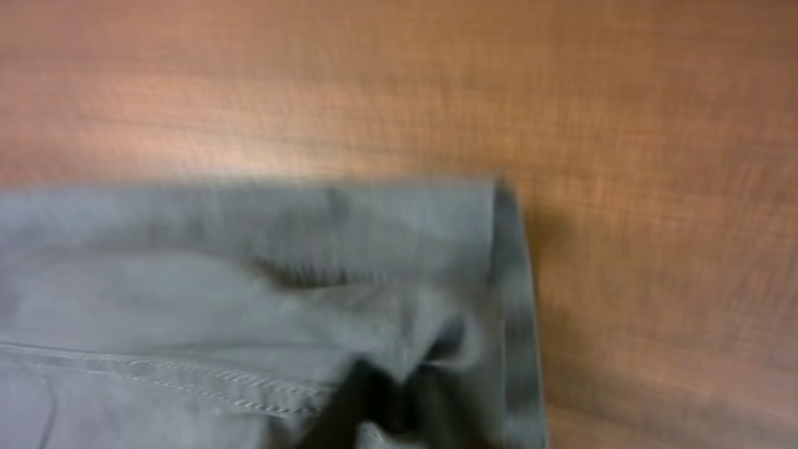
Along the gripper's pointing direction, would the grey fabric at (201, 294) lie beyond a 80 mm advance?
No.
Is the closest approach of the TCP's axis to the grey fabric within 40 mm?
No.
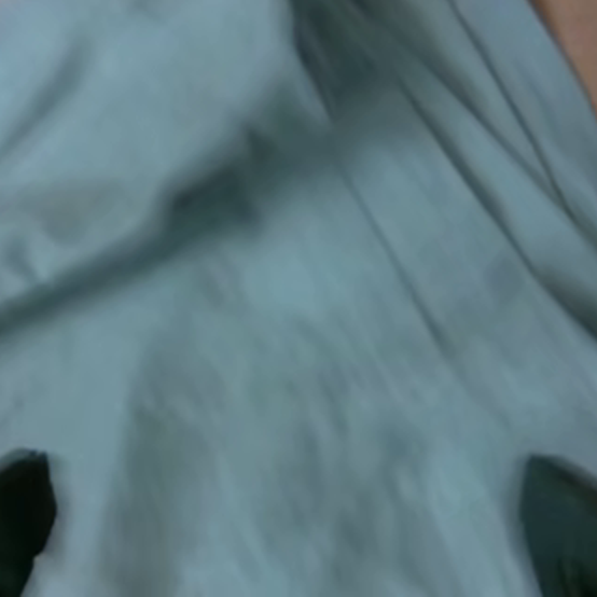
Along the gripper's pointing direction, would the grey fabric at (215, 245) lie beyond a 100 mm advance?
Yes.
Is the closest approach of the TCP's axis to the grey fabric within 49 mm?
Yes.
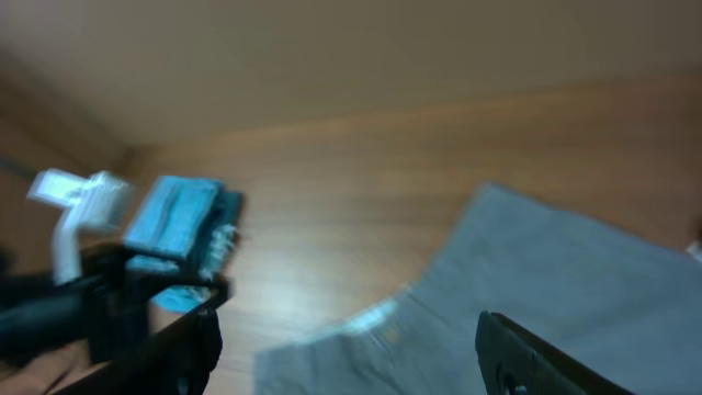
Along the gripper's pointing direction, would the grey fabric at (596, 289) lie beyond a 160 mm advance?
Yes.
